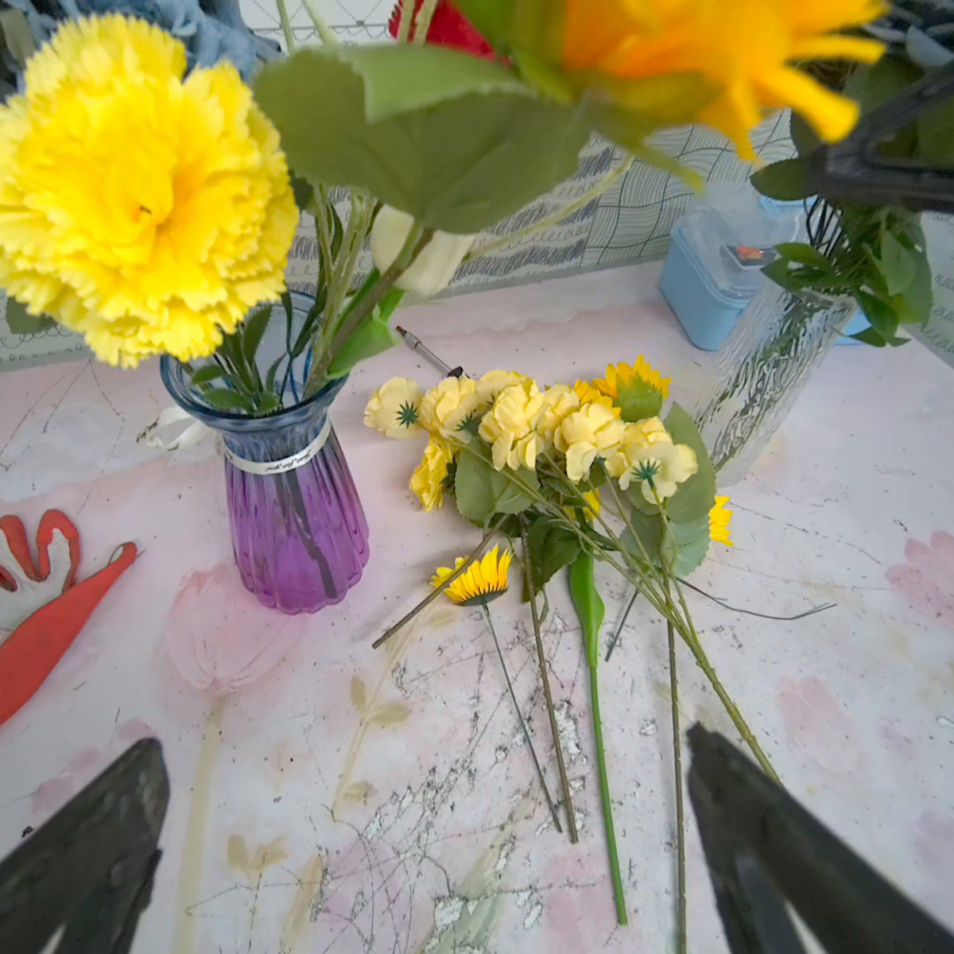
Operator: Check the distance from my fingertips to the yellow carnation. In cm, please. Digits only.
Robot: 13.9
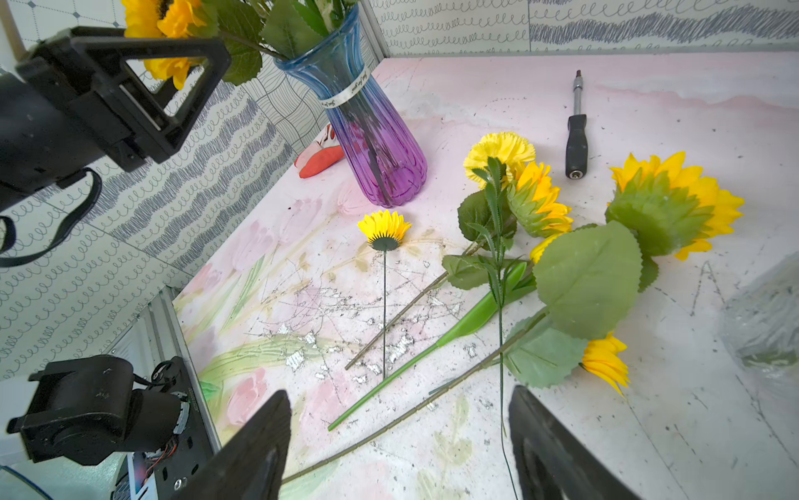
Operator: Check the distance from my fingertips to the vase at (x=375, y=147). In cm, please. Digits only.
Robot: 30.0
